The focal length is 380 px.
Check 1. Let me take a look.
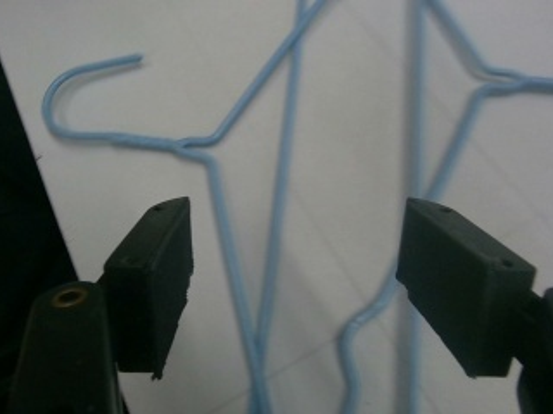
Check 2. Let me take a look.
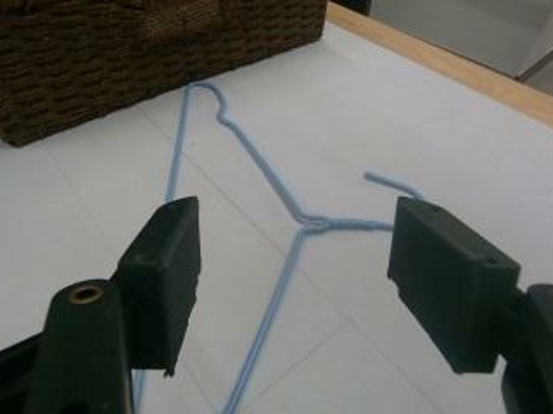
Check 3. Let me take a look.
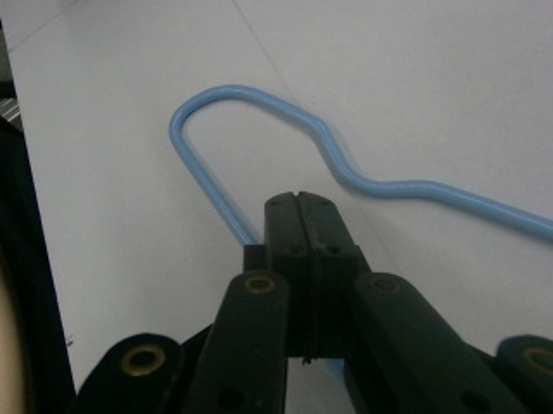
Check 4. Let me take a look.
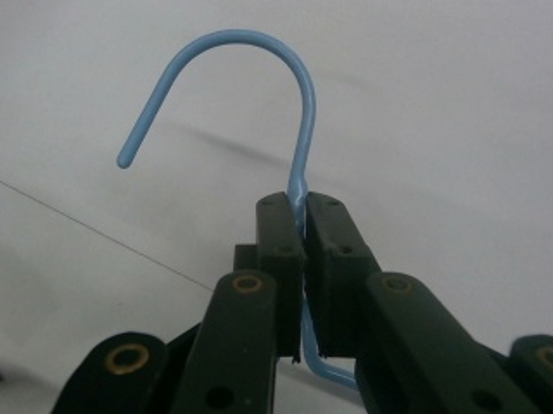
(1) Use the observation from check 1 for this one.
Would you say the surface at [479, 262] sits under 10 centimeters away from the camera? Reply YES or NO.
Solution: YES
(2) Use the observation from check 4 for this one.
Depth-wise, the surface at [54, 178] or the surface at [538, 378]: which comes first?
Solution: The surface at [538, 378], it seems.
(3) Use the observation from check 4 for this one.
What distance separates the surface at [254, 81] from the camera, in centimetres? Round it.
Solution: Close to 17 centimeters.
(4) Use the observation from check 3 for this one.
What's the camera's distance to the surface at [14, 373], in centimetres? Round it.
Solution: Around 18 centimeters.
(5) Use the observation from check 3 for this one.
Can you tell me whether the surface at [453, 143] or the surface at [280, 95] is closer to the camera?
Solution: The surface at [453, 143].
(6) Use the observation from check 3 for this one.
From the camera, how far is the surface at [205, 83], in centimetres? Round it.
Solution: Maybe 14 centimeters.
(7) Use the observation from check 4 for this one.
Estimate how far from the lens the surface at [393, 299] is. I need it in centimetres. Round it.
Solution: Roughly 7 centimeters from the viewpoint.
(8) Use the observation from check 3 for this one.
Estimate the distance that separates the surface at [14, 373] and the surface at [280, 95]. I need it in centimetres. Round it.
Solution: Looks like 19 centimeters.
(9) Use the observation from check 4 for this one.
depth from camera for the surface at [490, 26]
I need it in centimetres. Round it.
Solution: About 18 centimeters from the camera.
